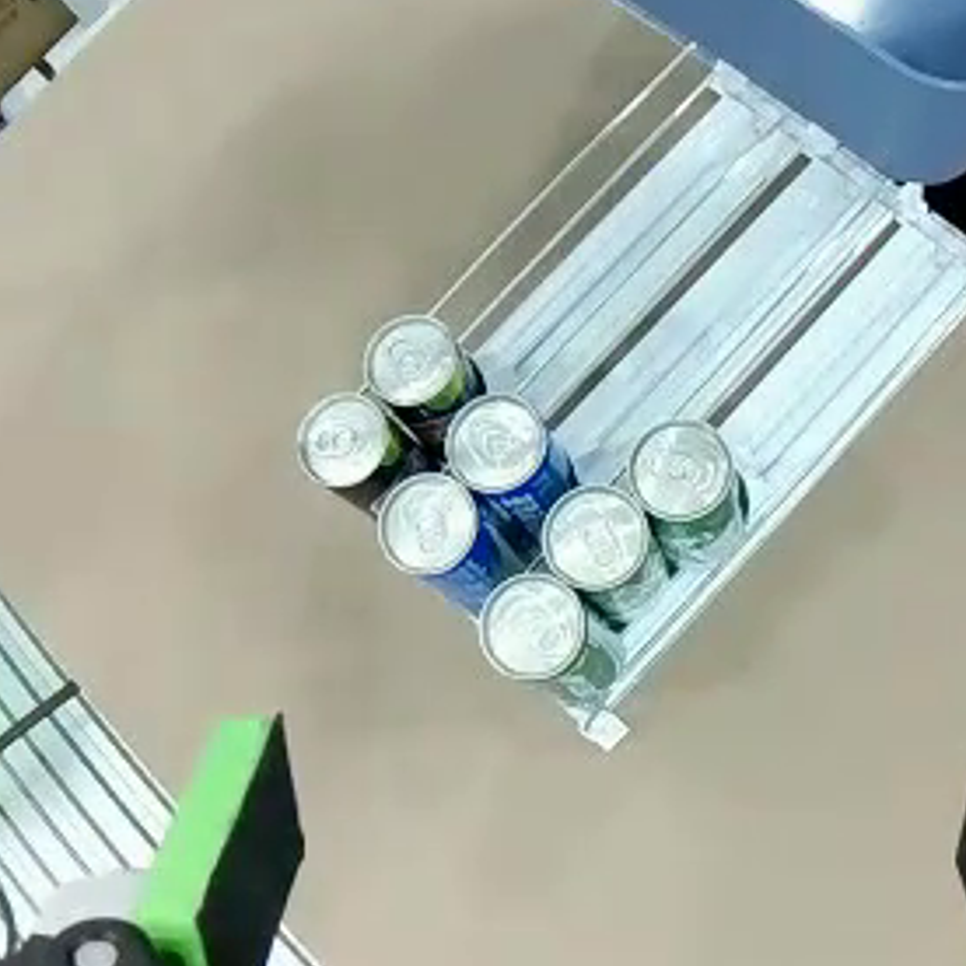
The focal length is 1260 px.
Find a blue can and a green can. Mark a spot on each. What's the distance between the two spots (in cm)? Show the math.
Blue can: at (509, 456), depth: about 62.2 cm
Green can: at (687, 477), depth: about 60.6 cm
Gap in the image plane: about 8.8 cm
Depth gap = 62.2 - 60.6 = 1.6 cm
Straight-line distance = sqrt(gap in the image plane^2 + depth gap^2) = sqrt(8.8^2 + 1.6^2) = 8.9 cm
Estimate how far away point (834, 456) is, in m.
0.74
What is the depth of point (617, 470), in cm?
75.1
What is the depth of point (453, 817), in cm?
71.0
